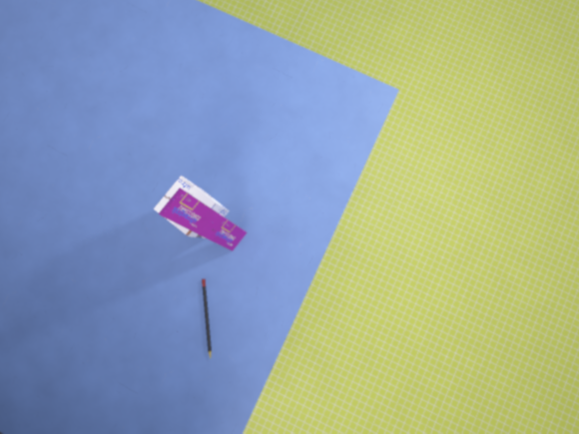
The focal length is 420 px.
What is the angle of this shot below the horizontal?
86 deg

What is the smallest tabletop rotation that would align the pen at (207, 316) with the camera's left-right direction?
83 deg

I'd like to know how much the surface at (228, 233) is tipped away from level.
72 deg

